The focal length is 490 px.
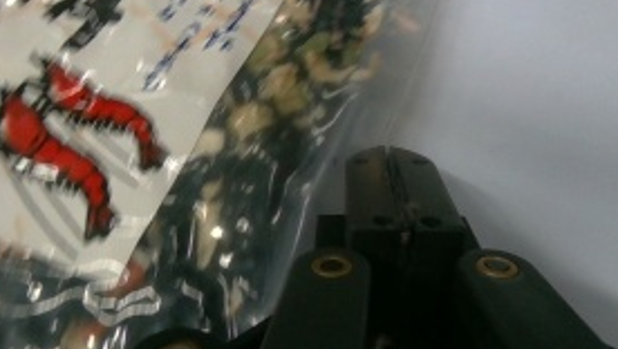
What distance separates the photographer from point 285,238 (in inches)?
3.70

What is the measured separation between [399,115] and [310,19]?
0.115 ft

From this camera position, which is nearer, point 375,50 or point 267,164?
point 267,164

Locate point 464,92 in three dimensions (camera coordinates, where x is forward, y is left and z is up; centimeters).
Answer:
(12.1, -4.0, 2.1)

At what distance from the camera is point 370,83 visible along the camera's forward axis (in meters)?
0.127

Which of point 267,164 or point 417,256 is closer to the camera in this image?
point 417,256

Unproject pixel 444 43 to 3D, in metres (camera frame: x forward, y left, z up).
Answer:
(0.127, -0.036, 0.035)

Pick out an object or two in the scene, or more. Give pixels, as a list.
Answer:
- bag (88, 124)

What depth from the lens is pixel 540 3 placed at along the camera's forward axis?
0.415 ft

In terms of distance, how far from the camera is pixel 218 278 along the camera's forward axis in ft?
0.296

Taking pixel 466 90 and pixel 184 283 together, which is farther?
pixel 466 90

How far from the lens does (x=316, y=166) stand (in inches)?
3.90

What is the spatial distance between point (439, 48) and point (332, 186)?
55 mm

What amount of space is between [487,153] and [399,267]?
0.051m

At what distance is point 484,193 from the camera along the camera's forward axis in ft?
0.363

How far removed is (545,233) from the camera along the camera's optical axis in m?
0.105

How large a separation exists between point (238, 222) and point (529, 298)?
5.3 centimetres

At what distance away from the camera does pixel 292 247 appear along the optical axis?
0.094 metres
